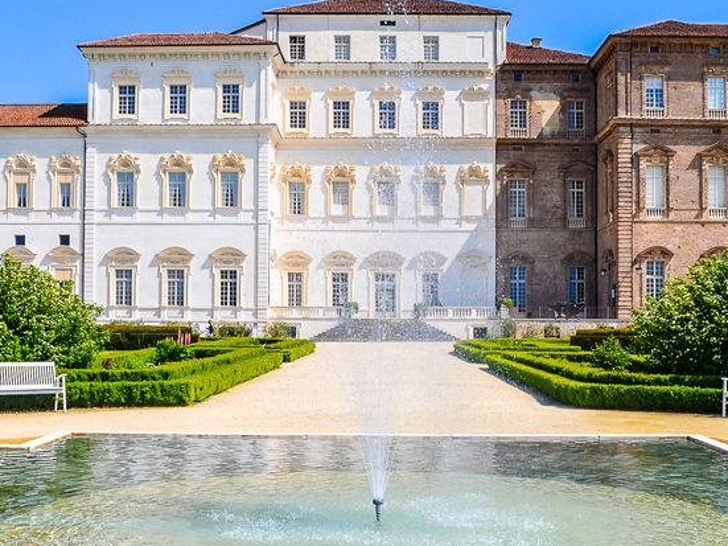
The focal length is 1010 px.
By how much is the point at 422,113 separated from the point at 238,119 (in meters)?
7.73

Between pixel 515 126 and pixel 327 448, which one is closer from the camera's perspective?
pixel 327 448

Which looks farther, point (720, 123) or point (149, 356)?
point (720, 123)

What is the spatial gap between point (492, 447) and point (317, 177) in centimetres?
3215

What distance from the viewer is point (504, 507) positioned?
7.75 m

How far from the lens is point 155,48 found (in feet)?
132

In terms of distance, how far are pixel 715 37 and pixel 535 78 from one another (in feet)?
25.0

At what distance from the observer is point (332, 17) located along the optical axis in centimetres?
4241

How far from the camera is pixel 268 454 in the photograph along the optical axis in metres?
10.5

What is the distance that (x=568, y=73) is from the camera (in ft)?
139

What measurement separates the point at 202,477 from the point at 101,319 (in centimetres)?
3250

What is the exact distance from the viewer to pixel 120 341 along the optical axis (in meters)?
28.8

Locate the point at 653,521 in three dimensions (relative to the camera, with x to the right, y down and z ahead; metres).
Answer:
(2.08, 1.78, 7.21)

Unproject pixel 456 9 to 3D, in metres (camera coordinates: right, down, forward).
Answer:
(3.91, -11.12, 42.13)

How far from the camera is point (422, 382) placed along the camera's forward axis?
19.7 metres

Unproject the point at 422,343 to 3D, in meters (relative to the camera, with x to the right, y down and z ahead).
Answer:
(2.05, 2.45, 35.36)

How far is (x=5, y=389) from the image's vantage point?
14248 millimetres

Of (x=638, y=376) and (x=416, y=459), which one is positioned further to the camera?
(x=638, y=376)

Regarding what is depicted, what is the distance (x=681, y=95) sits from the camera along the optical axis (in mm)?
38676

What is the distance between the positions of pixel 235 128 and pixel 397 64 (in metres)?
7.39

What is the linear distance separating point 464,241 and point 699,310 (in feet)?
85.4

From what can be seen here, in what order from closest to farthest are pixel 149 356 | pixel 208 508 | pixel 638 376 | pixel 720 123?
1. pixel 208 508
2. pixel 638 376
3. pixel 149 356
4. pixel 720 123

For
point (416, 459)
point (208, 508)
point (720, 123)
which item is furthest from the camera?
point (720, 123)
